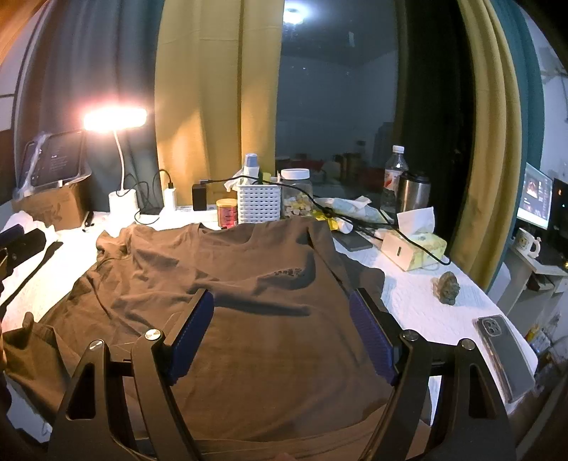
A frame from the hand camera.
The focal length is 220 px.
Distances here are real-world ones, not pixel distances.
| dist the spot at pixel (294, 361) to the spot at pixel (420, 327) | 18.0cm |
| camera-nearest of the spot at pixel (377, 318) and the spot at pixel (155, 111) | the spot at pixel (377, 318) |
| the spot at pixel (377, 318) → the spot at pixel (348, 344) length | 17.4cm |
| depth to the spot at pixel (172, 192) | 51.3cm |
| depth separation the spot at pixel (294, 361) to the spot at pixel (420, 327) | 3.2cm |
